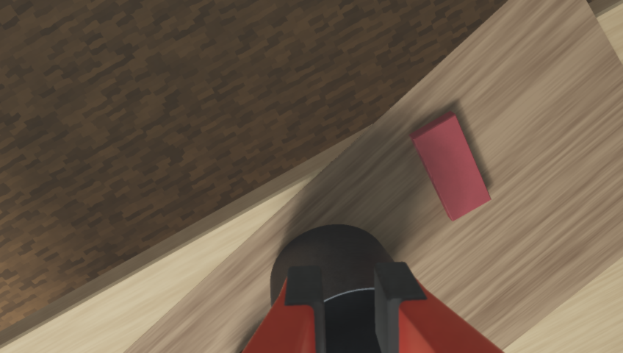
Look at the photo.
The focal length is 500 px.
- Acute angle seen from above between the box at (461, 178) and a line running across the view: 61°
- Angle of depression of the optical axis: 64°
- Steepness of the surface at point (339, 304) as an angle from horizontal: 0°
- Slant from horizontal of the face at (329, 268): 88°
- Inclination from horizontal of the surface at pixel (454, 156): 0°
